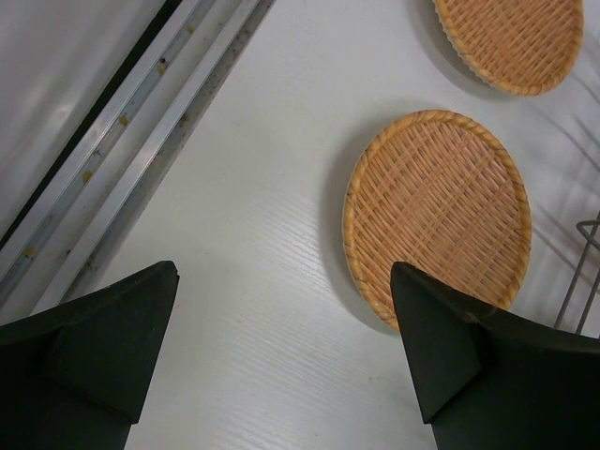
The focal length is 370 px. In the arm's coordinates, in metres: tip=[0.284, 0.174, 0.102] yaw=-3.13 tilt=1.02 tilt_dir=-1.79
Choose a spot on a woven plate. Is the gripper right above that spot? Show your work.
Woven plate: at (436, 197)
Where the gripper would land: (243, 267)
Offset right in the image ≈ 0.148 m
Offset up in the image ≈ 0.052 m
Image right, in the arm's axes = (cos(yaw), sin(yaw)) = (cos(-3.13), sin(-3.13)) = (-1.000, -0.012)
Image up, in the arm's axes = (-sin(yaw), cos(yaw)) = (0.012, -1.000)
Move = offset right × image right + offset up × image up = 0.148 × (-1.000, -0.012) + 0.052 × (0.012, -1.000) = (-0.147, -0.054) m
Goal = tip + move = (0.284, 0.174) + (-0.147, -0.054) = (0.137, 0.120) m
Distance to move = √((-0.147)² + (-0.054)²) = 0.157 m
Lined up (within 0.02 m)? 0.157 ≥ 0.02, so no
